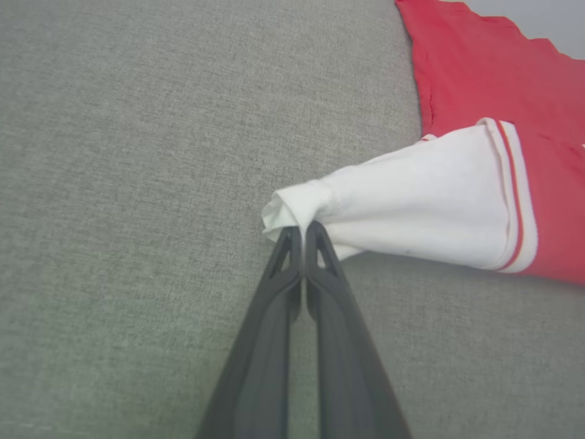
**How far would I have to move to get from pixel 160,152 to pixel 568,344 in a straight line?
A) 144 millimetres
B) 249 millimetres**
B

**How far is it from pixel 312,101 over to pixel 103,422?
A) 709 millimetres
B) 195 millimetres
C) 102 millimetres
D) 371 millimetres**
B

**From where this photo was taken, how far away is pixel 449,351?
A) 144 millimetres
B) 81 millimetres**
A

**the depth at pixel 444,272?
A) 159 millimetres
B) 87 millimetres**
A

